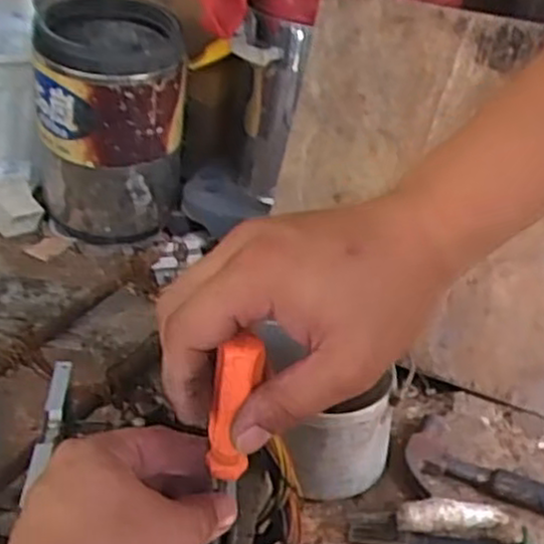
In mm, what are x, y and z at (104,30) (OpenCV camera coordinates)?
(-304, -437, 1390)

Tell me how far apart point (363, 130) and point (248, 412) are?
0.864 m

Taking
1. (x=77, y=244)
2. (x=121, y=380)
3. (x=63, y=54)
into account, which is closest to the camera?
(x=121, y=380)

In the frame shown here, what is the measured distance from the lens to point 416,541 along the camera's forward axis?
0.835 meters

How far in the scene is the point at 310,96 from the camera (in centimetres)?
115.9

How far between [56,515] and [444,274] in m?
0.170

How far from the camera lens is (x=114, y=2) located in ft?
4.495

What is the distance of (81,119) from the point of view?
1.226 metres

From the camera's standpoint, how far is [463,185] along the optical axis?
305 millimetres

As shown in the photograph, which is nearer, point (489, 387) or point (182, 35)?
point (489, 387)

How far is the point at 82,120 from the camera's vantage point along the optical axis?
1.227 m

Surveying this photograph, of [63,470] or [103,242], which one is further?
[103,242]

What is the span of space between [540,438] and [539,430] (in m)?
0.017

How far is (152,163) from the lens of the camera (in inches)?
51.54

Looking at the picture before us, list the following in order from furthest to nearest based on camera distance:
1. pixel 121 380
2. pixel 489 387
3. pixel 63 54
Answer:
pixel 63 54, pixel 489 387, pixel 121 380

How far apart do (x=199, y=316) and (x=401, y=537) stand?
0.646 meters

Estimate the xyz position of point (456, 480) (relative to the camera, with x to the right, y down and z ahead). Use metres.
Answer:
(0.222, 0.252, 0.904)

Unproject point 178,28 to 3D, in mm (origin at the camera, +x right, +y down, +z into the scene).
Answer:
(-154, -402, 1267)

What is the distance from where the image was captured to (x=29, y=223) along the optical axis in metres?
1.395

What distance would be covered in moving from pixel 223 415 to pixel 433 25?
0.889 m

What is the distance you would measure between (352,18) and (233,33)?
0.748 ft

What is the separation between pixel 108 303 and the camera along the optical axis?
608 mm

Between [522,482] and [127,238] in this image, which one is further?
[127,238]
